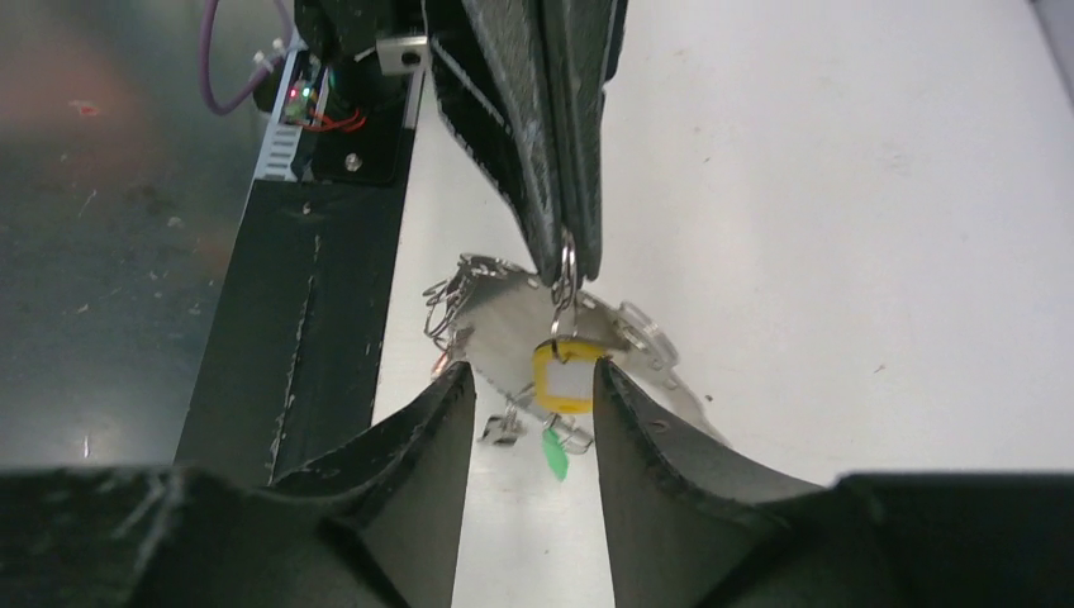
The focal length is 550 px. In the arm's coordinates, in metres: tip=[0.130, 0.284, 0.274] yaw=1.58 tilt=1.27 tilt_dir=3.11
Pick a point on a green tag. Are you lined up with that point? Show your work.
Green tag: pixel (554, 461)
Spot straight below the gripper: (500, 469)
Offset right in the picture ≈ 0.038 m
Offset up in the picture ≈ 0.006 m
Picture right, in the arm's axes = (cos(yaw), sin(yaw)) = (cos(1.58), sin(1.58)) = (-0.009, 1.000)
Picture up, in the arm's axes = (-sin(yaw), cos(yaw)) = (-1.000, -0.009)
Move = offset right × picture right + offset up × picture up = 0.038 × (-0.009, 1.000) + 0.006 × (-1.000, -0.009) = (-0.006, 0.038) m
Goal = tip + move = (0.130, 0.284) + (-0.006, 0.038) = (0.124, 0.322) m
Distance to move = √((-0.006)² + 0.038²) = 0.038 m
Lined up (within 0.02 m)? 0.038 ≥ 0.02, so no
